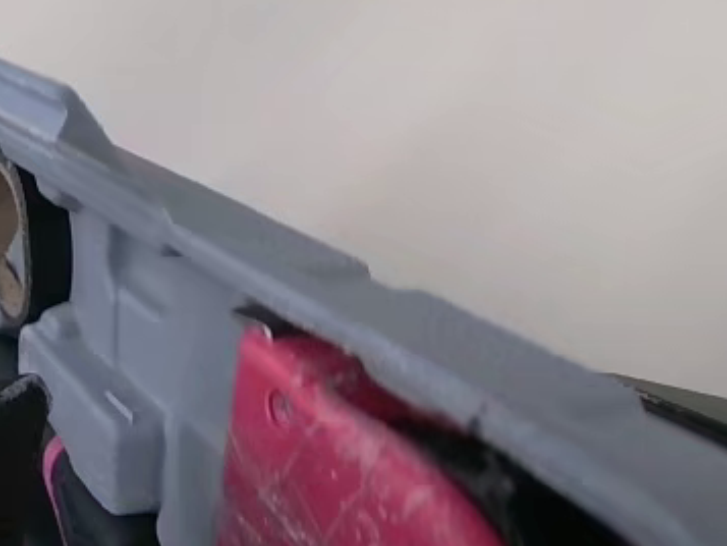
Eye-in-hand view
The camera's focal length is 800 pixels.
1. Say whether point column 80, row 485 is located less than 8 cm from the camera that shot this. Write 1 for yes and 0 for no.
0
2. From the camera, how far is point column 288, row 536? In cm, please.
8.1 cm
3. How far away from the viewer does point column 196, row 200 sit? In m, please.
0.105 m
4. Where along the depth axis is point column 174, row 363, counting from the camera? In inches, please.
4.7 in
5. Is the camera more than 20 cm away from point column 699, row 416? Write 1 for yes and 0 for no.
0
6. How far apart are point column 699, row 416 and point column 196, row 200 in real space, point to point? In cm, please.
6.4 cm
